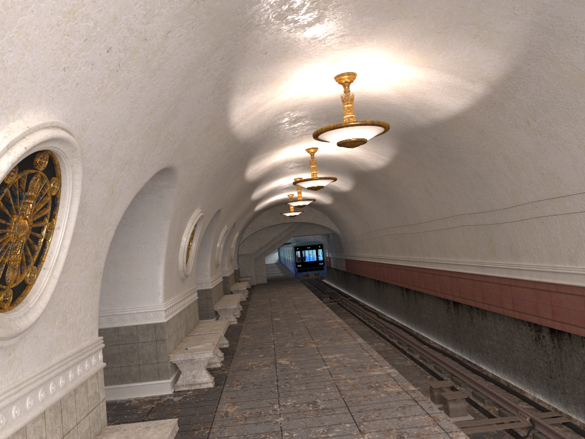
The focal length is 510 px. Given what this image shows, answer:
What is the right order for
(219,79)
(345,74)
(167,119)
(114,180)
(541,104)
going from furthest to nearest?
(345,74) → (541,104) → (219,79) → (167,119) → (114,180)

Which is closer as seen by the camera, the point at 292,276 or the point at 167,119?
the point at 167,119

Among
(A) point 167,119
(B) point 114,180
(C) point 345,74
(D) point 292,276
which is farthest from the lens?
(D) point 292,276

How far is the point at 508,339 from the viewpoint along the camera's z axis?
9.13m

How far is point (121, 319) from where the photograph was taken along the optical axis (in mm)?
6960

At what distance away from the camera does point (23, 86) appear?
2.34 m

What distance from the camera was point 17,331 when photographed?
2.68m

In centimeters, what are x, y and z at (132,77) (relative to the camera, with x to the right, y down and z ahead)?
(-106, -94, 336)

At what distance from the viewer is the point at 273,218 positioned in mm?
25732

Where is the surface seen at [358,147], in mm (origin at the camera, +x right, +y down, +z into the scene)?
(1443, -1568, 11078)

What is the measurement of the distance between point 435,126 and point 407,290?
27.5 ft

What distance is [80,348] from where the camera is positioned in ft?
12.5

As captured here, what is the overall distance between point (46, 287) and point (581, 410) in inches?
285

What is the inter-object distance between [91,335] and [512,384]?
25.1 ft

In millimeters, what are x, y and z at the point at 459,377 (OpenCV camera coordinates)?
(3177, 3003, 9632)

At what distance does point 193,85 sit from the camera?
4.46m

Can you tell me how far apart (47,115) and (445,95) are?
5.51 metres

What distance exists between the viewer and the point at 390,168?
38.3 ft

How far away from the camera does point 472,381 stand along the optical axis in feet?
29.9

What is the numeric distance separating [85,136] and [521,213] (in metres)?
6.71

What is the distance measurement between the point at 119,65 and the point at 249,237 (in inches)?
926

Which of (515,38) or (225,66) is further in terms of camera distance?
(515,38)

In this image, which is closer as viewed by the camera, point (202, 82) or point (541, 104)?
point (202, 82)
